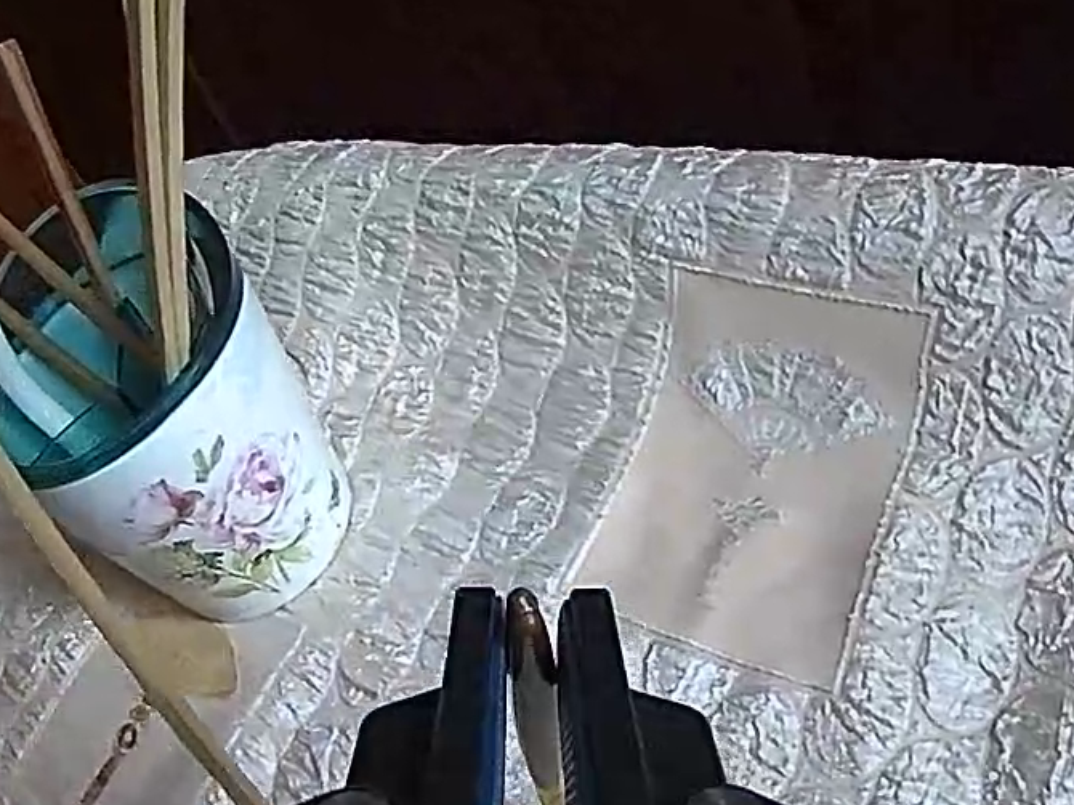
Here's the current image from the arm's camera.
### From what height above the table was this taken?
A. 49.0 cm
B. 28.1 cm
B

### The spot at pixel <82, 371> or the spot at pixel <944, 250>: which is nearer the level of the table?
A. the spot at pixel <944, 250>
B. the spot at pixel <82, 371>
A

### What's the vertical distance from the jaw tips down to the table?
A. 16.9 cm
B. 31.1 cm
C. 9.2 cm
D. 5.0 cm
A

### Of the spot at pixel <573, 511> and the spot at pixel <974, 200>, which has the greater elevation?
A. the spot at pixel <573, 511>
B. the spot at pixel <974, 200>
B

